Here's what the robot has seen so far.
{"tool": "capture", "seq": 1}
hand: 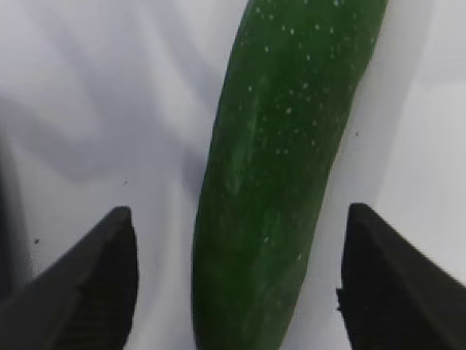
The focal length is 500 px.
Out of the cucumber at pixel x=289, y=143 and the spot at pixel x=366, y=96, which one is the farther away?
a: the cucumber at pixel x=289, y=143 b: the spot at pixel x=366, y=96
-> b
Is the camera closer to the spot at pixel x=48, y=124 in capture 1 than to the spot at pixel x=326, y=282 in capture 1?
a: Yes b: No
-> b
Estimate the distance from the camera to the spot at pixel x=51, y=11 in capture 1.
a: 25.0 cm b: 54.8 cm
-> a
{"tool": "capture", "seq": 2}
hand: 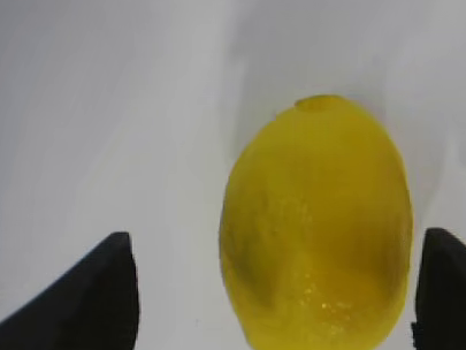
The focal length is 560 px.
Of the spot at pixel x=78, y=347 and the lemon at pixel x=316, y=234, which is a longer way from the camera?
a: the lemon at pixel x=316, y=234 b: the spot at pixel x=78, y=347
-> a
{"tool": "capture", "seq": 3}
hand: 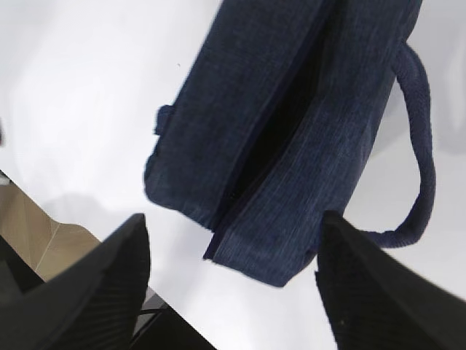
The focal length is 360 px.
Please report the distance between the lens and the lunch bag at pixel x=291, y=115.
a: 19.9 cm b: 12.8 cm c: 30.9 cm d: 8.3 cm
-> a
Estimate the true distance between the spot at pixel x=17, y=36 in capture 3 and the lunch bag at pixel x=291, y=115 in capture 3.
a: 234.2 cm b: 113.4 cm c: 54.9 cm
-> c
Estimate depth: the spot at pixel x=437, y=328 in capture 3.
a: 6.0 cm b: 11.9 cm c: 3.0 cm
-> a
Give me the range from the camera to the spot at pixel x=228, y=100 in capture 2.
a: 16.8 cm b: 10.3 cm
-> a
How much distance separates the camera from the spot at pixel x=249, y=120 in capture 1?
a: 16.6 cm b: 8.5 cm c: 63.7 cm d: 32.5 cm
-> a
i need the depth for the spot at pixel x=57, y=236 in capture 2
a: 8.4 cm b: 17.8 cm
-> b
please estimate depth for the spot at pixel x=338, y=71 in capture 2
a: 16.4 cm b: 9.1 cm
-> a
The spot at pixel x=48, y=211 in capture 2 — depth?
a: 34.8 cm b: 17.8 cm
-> b
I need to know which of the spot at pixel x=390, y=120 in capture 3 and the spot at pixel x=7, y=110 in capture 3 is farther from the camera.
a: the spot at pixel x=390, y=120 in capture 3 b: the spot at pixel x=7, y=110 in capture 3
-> b
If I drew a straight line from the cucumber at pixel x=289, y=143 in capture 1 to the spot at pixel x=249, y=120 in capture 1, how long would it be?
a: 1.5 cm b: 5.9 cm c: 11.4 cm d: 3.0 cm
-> a
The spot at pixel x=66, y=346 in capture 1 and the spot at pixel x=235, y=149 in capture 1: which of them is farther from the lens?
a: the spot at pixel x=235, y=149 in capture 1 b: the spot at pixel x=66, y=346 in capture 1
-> a
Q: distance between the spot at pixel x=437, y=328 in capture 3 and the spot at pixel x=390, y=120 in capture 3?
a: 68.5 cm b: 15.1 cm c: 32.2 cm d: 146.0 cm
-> c
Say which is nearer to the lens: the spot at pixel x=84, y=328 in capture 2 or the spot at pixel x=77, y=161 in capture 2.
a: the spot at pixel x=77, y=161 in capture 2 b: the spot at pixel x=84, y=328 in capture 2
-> b
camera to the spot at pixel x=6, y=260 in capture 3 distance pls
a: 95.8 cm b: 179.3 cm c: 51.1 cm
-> c
